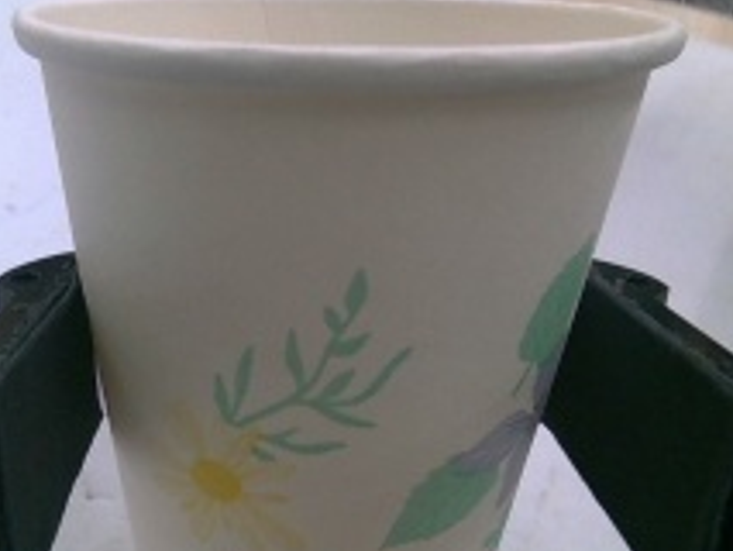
Q1. the depth at the point at (263, 511)?
A1. Depth: 3.0 in.

Q2. If you stretched a string from the point at (431, 8) straight to the point at (263, 511), how long would it be?
A2. Just about 2.8 in.

Q3. For the log: distance between the point at (555, 521) and the point at (356, 370)?
A3. ~4.2 in

Q4. What's the camera's distance to the point at (555, 521)?
A4. The depth is 6.3 in.

Q5. how far is the point at (5, 67) from the point at (249, 459) in real life
A5. About 10.2 in apart.

Q6. Report the depth value at the point at (249, 459).
A6. I'd say 2.9 in.

Q7. What's the distance from my viewpoint to the point at (466, 105)?
A7. I'd estimate 2.2 in.

